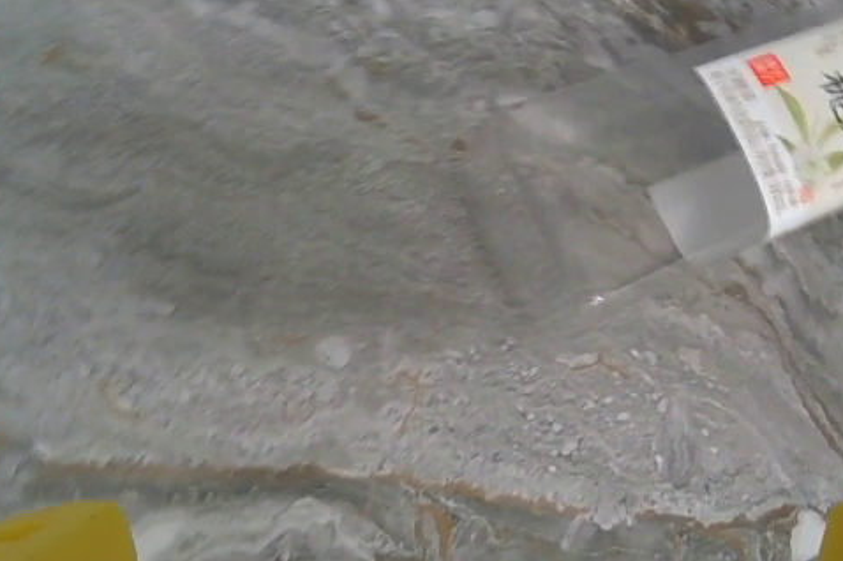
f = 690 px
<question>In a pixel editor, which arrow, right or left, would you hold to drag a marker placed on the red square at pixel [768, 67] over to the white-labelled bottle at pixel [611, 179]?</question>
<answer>left</answer>
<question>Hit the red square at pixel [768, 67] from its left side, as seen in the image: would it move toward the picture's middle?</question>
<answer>no</answer>
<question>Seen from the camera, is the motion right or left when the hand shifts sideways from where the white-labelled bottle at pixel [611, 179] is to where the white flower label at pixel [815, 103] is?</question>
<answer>right</answer>
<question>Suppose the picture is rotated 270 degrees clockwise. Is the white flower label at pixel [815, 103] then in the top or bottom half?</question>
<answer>top</answer>
